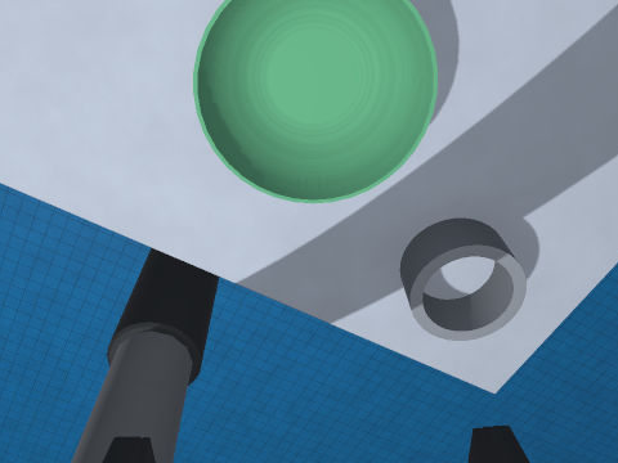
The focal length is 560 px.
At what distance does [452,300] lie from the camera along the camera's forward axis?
0.532m

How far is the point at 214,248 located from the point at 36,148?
0.548ft

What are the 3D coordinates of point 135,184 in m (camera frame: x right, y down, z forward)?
(-0.146, -0.039, 0.468)

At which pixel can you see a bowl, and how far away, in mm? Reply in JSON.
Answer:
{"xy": [314, 93], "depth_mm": 432}

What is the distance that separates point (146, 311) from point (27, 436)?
4.699ft

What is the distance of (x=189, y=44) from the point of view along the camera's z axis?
1.365 feet

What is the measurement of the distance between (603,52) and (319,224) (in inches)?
10.13

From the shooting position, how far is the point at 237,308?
4.800 feet

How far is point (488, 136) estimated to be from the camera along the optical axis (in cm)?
45.8

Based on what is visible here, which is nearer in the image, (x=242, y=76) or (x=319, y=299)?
(x=242, y=76)

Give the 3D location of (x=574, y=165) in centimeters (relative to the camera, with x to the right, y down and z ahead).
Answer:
(22.2, -5.5, 47.2)

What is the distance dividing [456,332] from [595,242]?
152 millimetres

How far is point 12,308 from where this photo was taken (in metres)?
1.442

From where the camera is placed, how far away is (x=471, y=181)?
0.477 m

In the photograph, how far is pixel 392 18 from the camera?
387mm

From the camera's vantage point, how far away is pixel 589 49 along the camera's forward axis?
0.428 meters
